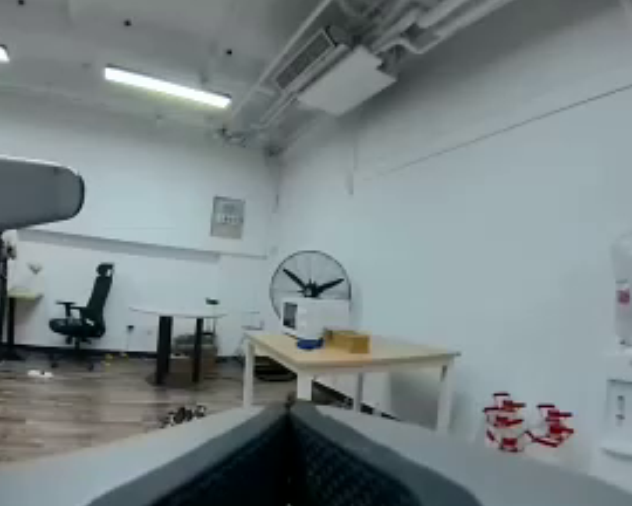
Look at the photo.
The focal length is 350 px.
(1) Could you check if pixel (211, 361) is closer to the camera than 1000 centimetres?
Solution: yes
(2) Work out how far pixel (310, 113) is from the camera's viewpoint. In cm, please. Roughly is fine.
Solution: 401 centimetres
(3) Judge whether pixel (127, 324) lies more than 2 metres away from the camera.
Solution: yes
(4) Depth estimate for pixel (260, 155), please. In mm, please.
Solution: 4878 millimetres
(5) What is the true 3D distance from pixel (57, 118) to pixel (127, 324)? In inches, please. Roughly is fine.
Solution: 104 inches
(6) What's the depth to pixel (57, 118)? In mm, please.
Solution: 3437 millimetres
